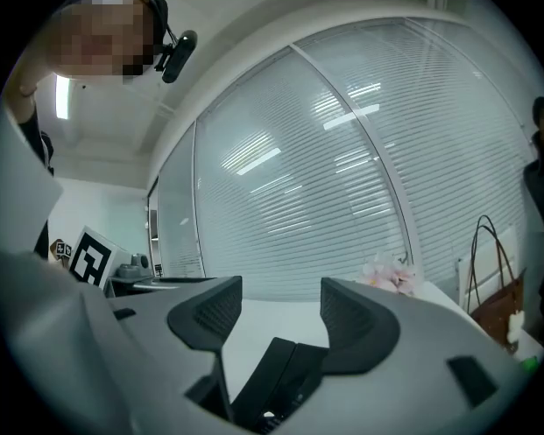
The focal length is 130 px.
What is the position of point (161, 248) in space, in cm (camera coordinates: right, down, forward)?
(-127.9, 36.0, 127.7)

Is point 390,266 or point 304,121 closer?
point 390,266

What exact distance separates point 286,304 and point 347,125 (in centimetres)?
77.9

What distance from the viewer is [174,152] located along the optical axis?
1.261 meters

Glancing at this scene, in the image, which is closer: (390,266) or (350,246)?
(390,266)

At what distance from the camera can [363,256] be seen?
1.290 ft

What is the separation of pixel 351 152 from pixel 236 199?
565mm

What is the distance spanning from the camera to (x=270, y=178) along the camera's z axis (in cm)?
58.7

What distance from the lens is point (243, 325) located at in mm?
467

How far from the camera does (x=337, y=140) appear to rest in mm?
441

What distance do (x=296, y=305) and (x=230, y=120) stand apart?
113.6cm

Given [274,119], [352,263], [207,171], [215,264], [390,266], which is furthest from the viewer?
[207,171]

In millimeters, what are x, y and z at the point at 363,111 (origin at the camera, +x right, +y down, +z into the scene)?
(354, -415, 367)

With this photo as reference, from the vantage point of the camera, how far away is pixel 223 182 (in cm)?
74.3

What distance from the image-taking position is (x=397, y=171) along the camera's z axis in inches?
12.40

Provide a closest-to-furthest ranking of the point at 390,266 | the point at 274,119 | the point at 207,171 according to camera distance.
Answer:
the point at 390,266, the point at 274,119, the point at 207,171

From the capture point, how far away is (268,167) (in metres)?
0.596

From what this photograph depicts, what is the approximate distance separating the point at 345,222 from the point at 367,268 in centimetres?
24.7

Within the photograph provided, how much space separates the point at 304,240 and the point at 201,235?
669 millimetres

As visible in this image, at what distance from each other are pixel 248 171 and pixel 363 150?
52.4cm

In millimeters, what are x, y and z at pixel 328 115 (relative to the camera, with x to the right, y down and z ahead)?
(239, -442, 456)

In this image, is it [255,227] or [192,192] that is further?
[192,192]

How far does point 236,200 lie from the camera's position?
2.224 ft
